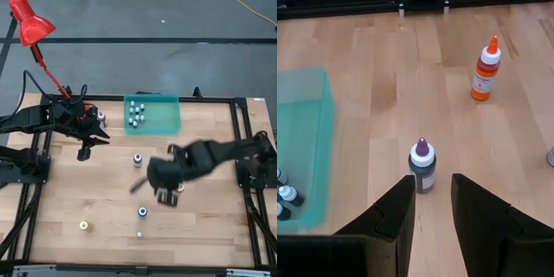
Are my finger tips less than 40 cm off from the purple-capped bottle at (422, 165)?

yes

